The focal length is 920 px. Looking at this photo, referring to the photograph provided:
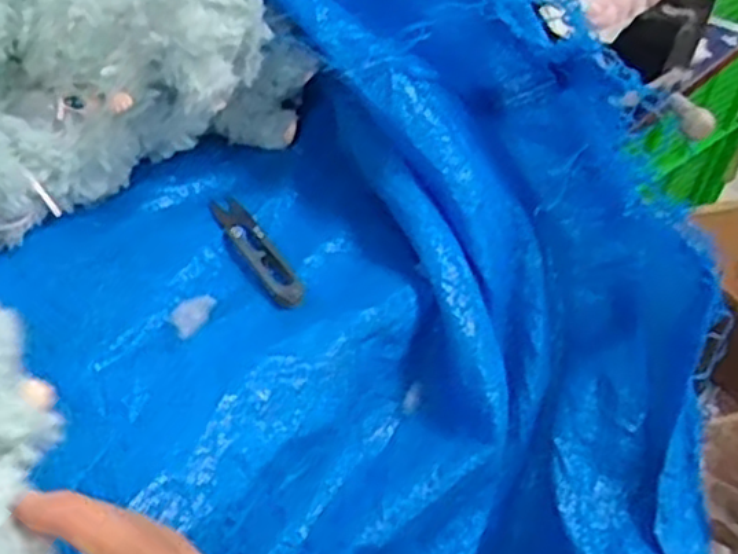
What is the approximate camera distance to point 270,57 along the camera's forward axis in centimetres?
57.1

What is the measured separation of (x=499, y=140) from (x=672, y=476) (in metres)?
0.22

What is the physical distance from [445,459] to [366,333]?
2.97 inches

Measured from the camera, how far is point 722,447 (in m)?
0.86

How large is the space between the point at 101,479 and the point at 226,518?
0.06m

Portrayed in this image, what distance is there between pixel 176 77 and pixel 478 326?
0.21m

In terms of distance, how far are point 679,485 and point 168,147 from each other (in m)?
0.36

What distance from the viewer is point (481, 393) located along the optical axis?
49.7 centimetres

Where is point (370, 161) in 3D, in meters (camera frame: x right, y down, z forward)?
(-0.001, -0.071, 0.561)

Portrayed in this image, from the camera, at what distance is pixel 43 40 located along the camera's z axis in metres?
0.49

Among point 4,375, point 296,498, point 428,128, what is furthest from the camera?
point 428,128

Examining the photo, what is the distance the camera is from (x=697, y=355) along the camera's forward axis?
1.892 ft

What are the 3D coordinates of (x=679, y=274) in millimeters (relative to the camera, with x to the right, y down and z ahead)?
(182, -2, 572)

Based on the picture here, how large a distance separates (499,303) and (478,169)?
3.11 inches

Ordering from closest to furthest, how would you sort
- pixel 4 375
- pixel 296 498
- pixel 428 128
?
pixel 4 375, pixel 296 498, pixel 428 128

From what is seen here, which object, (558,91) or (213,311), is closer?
(213,311)

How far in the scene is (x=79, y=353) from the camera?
17.07 inches

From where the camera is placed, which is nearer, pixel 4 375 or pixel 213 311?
pixel 4 375

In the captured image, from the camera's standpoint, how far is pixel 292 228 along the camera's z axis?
21.49 inches

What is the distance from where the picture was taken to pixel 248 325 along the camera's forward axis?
473 mm

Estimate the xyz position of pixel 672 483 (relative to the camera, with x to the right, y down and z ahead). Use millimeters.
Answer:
(169, 116, 550)

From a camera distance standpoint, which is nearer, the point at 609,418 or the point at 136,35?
the point at 136,35

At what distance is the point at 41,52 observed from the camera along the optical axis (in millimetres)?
505
